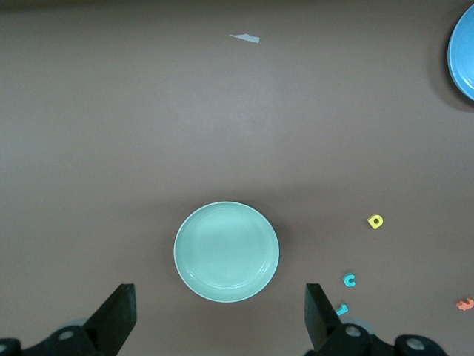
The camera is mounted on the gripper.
Please report the distance between the lens and the green plate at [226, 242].
(A) 107.9 cm
(B) 55.7 cm
Answer: B
